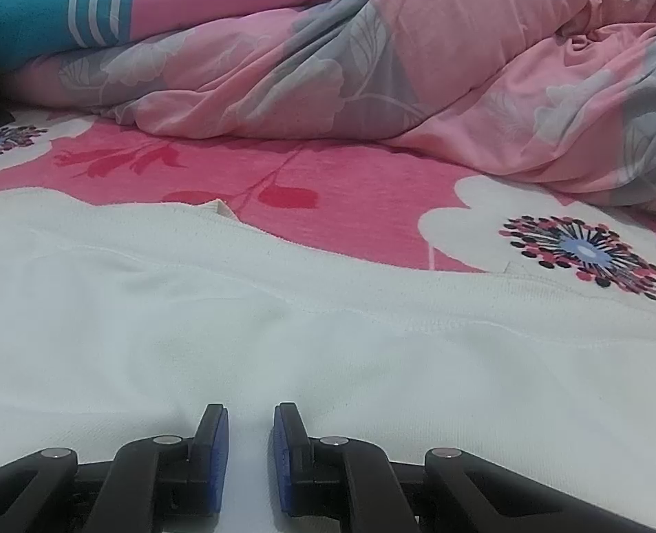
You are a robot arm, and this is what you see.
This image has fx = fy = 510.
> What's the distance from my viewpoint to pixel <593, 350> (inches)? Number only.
6.8
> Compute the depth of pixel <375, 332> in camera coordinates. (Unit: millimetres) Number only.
180
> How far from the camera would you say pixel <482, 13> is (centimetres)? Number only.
45.3
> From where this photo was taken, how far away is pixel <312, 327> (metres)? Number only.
0.182
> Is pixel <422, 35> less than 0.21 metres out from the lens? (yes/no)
No
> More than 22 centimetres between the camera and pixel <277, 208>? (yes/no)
Yes
